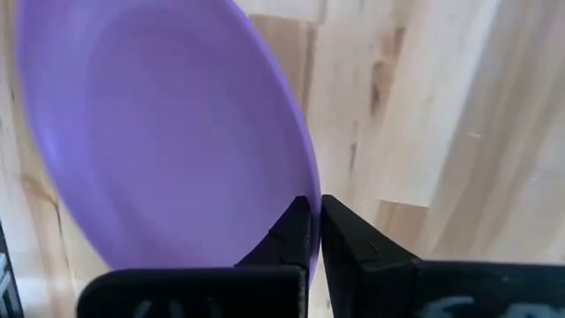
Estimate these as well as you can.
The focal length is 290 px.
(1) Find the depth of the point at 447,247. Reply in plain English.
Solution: The camera sees the point at 447,247 at a depth of 20.5 cm.
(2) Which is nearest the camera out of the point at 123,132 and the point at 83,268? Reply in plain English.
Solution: Weighing the point at 123,132 against the point at 83,268 for camera distance, the nearer is the point at 123,132.
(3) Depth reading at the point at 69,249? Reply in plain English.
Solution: The point at 69,249 has a depth from the camera of 23.2 cm.
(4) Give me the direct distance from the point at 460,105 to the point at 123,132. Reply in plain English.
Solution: As the crow flies, the point at 460,105 to the point at 123,132 is 19.3 cm.
